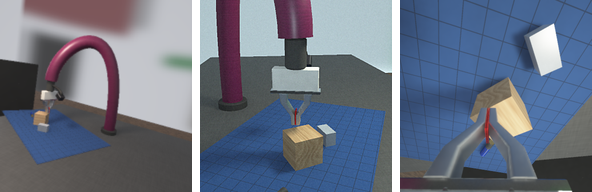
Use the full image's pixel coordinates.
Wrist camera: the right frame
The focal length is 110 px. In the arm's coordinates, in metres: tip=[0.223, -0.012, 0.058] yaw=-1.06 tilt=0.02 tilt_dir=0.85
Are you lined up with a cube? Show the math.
Cube: at (504, 107)
Where the gripper would land: (489, 109)
Error right in the picture ≈ 0.017 m
Error up in the picture ≈ 0.003 m
Picture right, in the arm's axes = (cos(yaw), sin(yaw)) = (cos(-1.06), sin(-1.06)) = (0.489, -0.872)
Picture up, in the arm's axes = (-sin(yaw), cos(yaw)) = (0.872, 0.489)
Move = error right × picture right + error up × picture up = 0.017 × (0.489, -0.872) + 0.003 × (0.872, 0.489) = (0.011, -0.013) m
Target = tip + move = (0.223, -0.012) + (0.011, -0.013) = (0.234, -0.025) m
Length of the move = √(0.011² + (-0.013)²) = 0.017 m
Lined up (within 0.02 m)? 0.017 < 0.02, so yes
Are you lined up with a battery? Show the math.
Battery: at (486, 147)
Where the gripper would land: (489, 109)
Error right in the picture ≈ -0.016 m
Error up in the picture ≈ -0.140 m
Picture right, in the arm's axes = (cos(yaw), sin(yaw)) = (cos(-1.06), sin(-1.06)) = (0.489, -0.872)
Picture up, in the arm's axes = (-sin(yaw), cos(yaw)) = (0.872, 0.489)
Move = error right × picture right + error up × picture up = -0.016 × (0.489, -0.872) + (-0.140) × (0.872, 0.489) = (-0.130, -0.055) m
Target = tip + move = (0.223, -0.012) + (-0.130, -0.055) = (0.093, -0.067) m
Length of the move = √((-0.130)² + (-0.055)²) = 0.141 m
Lined up (within 0.02 m)? 0.141 ≥ 0.02, so no
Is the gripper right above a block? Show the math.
Block: at (544, 49)
Where the gripper would land: (489, 109)
Error right in the picture ≈ 0.059 m
Error up in the picture ≈ 0.060 m
Picture right, in the arm's axes = (cos(yaw), sin(yaw)) = (cos(-1.06), sin(-1.06)) = (0.489, -0.872)
Picture up, in the arm's axes = (-sin(yaw), cos(yaw)) = (0.872, 0.489)
Move = error right × picture right + error up × picture up = 0.059 × (0.489, -0.872) + 0.060 × (0.872, 0.489) = (0.081, -0.022) m
Target = tip + move = (0.223, -0.012) + (0.081, -0.022) = (0.304, -0.034) m
Length of the move = √(0.081² + (-0.022)²) = 0.084 m
Lined up (within 0.02 m)? 0.084 ≥ 0.02, so no
